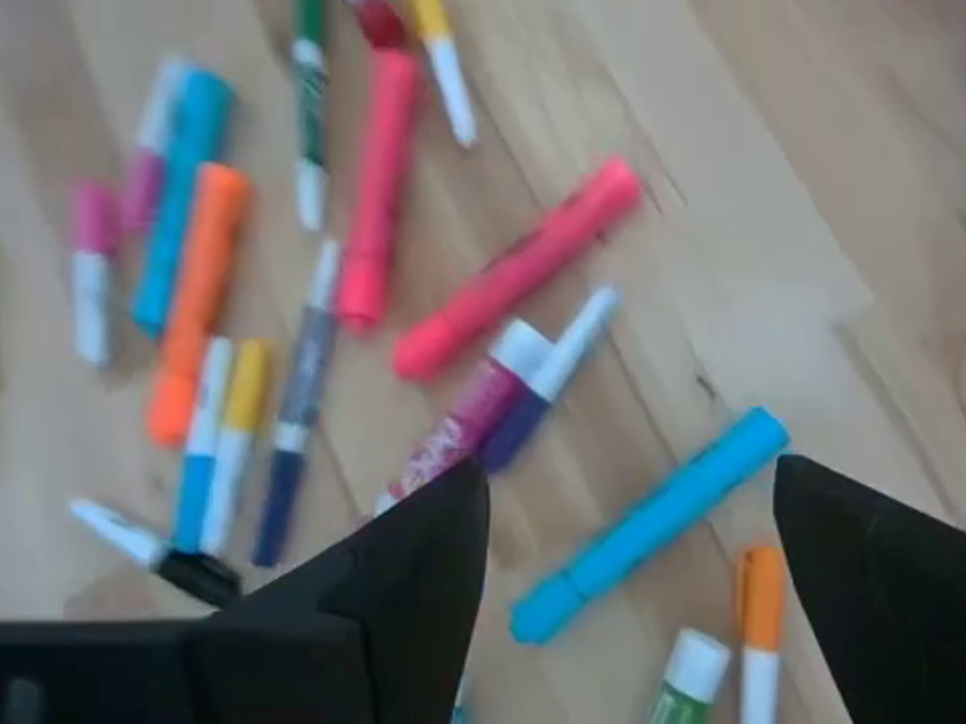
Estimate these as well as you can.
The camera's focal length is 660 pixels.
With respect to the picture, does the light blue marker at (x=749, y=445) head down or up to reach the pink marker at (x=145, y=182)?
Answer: Up.
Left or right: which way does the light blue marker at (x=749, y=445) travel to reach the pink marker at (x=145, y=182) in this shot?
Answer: Left.
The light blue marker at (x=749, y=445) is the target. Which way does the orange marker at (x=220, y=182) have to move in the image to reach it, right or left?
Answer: Right.
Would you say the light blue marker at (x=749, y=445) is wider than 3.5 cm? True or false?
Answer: False.
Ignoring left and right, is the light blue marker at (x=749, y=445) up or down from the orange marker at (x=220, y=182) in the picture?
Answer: Down.
